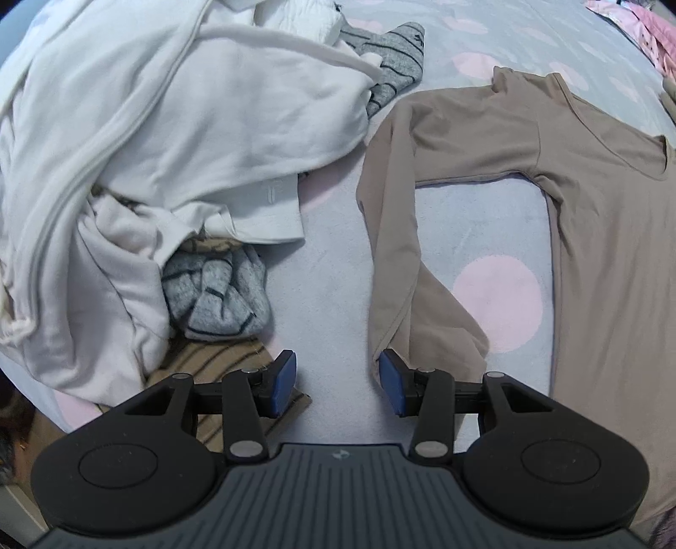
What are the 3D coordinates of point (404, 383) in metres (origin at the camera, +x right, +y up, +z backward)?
(0.022, -0.033, -0.099)

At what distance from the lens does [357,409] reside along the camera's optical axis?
0.184 m

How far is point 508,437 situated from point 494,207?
0.208 meters

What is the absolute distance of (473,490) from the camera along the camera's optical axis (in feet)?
0.150

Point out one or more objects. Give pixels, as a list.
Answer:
- tan shirt (612, 237)

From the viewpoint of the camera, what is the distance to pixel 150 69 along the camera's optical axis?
0.120 metres

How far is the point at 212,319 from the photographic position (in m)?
0.164

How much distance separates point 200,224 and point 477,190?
0.205 meters

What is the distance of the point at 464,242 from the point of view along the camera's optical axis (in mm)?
216

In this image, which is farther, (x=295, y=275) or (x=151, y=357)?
(x=295, y=275)

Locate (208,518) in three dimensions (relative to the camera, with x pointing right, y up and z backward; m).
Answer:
(-0.022, -0.040, -0.039)

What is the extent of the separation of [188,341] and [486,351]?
0.192m

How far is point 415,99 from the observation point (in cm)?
24.1

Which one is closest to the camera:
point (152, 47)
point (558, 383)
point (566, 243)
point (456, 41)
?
point (152, 47)

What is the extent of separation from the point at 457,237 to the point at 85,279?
23.8 cm

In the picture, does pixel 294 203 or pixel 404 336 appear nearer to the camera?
pixel 404 336

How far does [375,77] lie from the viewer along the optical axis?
0.238 metres

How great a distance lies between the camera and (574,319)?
187 mm
